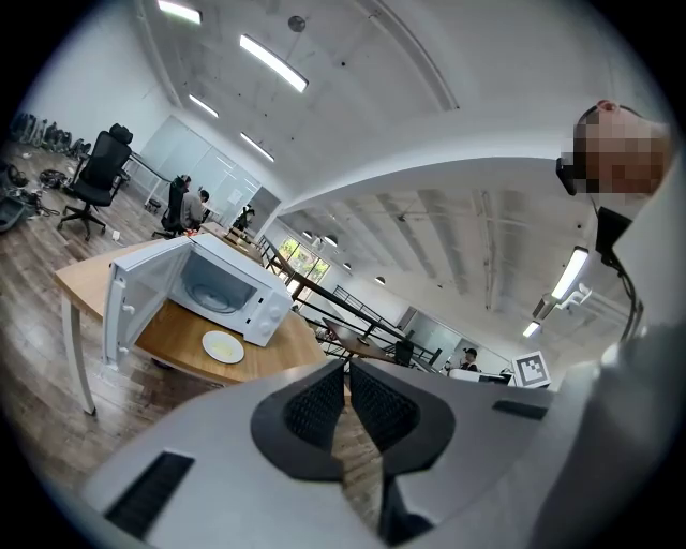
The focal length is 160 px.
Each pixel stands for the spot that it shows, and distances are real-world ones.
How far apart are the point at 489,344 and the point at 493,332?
0.431 metres

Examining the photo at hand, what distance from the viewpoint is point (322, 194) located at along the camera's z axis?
7.884 feet

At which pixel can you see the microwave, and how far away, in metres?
(230, 284), 0.690 metres

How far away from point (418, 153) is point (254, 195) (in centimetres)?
516.5

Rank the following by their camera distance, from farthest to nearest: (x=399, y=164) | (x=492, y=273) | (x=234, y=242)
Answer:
(x=492, y=273) → (x=234, y=242) → (x=399, y=164)

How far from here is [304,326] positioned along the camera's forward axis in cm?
115.7

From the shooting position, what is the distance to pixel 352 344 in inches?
62.47

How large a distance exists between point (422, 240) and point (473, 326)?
3.653 m

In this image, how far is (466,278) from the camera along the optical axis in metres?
4.105

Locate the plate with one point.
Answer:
(224, 347)

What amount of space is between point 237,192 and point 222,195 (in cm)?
47.1

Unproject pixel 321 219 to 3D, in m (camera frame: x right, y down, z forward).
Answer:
(-1.012, -2.366, 6.283)

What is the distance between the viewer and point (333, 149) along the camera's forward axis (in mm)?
3095

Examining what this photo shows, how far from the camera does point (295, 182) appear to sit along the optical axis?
191.67 inches

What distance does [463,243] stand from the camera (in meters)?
3.129

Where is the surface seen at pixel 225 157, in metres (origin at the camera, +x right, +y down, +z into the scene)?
(-3.603, -3.620, 3.514)

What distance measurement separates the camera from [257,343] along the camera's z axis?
58.4 cm

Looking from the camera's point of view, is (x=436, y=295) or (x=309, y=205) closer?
(x=309, y=205)

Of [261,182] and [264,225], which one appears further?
[264,225]
